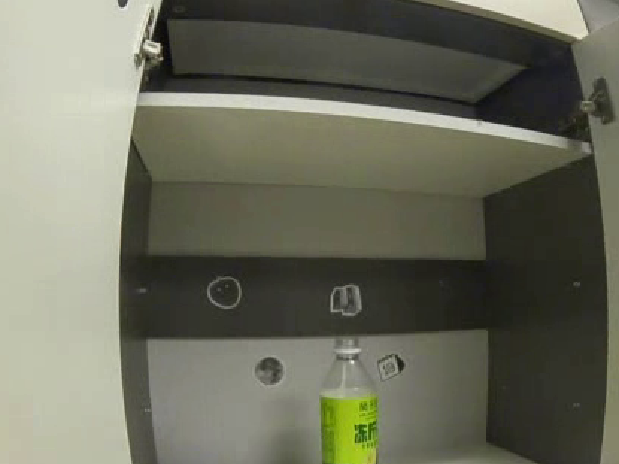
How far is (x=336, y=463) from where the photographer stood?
0.451 meters

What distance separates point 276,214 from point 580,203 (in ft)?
1.309

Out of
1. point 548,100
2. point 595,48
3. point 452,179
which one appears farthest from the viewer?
point 452,179

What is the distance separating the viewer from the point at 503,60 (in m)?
0.575

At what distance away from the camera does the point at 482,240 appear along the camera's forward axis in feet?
2.341

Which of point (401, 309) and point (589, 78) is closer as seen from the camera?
point (589, 78)

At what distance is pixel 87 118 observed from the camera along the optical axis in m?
0.260

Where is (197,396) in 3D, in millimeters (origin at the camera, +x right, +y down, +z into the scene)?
(-156, 246, 595)

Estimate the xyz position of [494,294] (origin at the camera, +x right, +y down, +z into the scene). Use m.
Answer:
(0.282, 0.106, 0.683)

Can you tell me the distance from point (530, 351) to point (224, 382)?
41.9 centimetres

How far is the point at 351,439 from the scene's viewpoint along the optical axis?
450mm

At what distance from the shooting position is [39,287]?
0.657 ft

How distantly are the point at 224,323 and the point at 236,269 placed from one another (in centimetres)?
8.3

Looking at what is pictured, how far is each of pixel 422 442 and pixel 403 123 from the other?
52.1 cm

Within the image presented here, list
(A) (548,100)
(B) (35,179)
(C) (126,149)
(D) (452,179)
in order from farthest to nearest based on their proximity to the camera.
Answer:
(D) (452,179), (A) (548,100), (C) (126,149), (B) (35,179)

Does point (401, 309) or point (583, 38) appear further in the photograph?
point (401, 309)

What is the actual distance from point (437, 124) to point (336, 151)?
12.7cm

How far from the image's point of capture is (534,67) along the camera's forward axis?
1.895 feet

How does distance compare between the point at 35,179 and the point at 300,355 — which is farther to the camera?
the point at 300,355

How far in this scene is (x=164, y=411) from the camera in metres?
0.584

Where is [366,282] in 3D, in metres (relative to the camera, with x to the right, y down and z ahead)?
(0.080, 0.081, 0.665)

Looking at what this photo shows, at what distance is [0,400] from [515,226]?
0.649 meters

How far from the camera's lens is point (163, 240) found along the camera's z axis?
62.8cm
